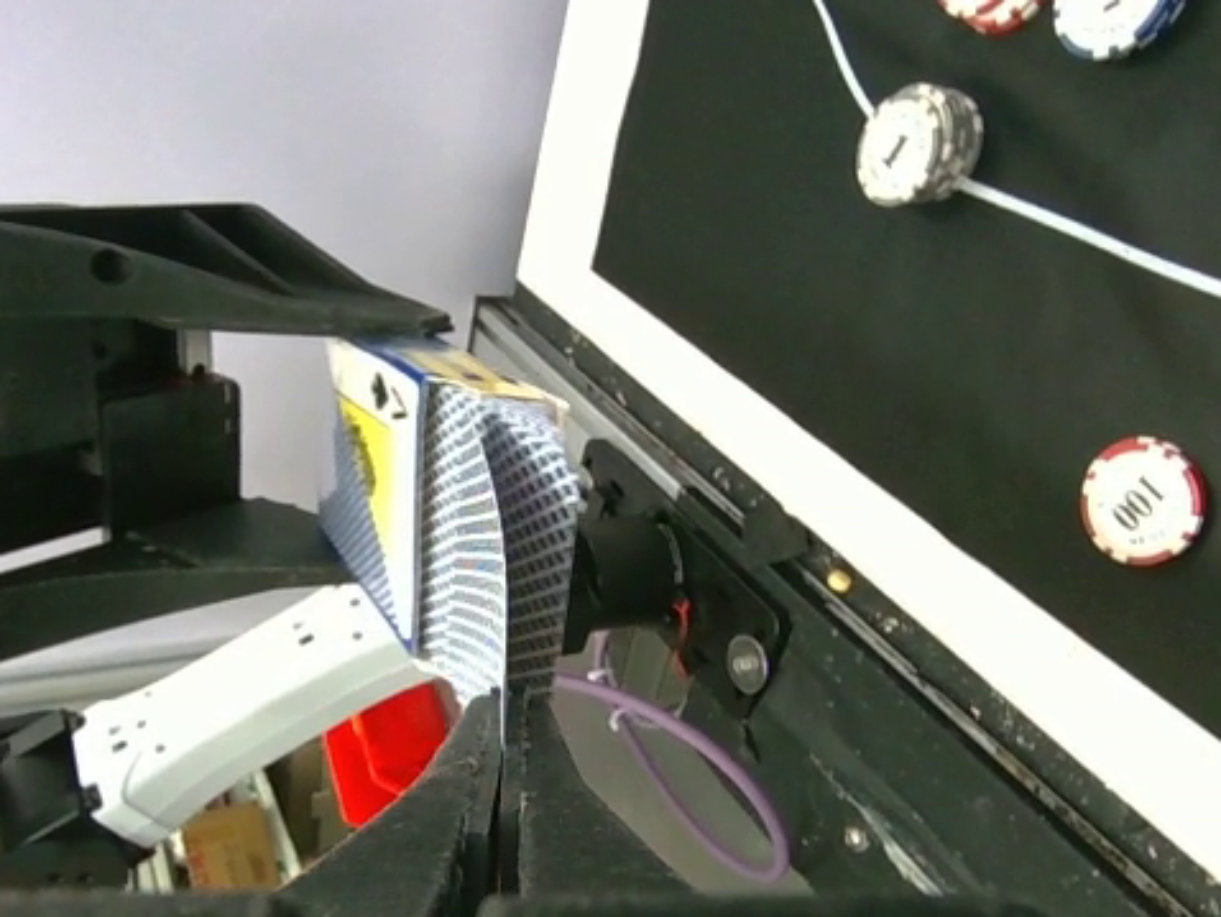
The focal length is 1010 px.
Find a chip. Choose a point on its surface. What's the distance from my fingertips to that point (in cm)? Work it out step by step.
Where the fingertips would meet: pixel (512, 715), depth ≈ 14.9 cm
Chip: pixel (1145, 486), depth ≈ 32.6 cm
Forward = object depth - fingertip depth = 32.6 - 14.9 = 17.7 cm
Right of the fingertips ≈ 20.0 cm
Down from the fingertips ≈ -5.1 cm
Total distance = √(forward² + right² + down²) = √(17.7² + 20.0² + (-5.1)²) = 27.2 cm
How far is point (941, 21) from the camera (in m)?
0.381
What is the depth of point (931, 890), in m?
0.430
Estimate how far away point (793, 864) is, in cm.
50.6
